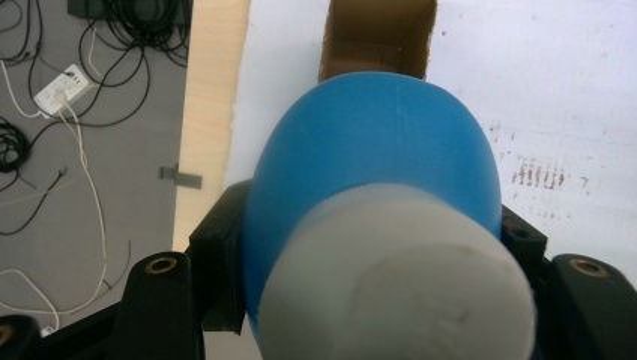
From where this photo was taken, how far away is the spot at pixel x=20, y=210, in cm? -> 128.0 cm from the camera.
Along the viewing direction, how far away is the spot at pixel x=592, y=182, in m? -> Roughly 0.463 m.
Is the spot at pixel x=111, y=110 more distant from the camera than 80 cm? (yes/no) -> yes
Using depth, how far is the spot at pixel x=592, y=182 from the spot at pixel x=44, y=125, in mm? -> About 1638 mm, straight-line.
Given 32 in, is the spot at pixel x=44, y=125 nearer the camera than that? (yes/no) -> no
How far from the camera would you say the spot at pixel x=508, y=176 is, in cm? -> The depth is 47.0 cm.
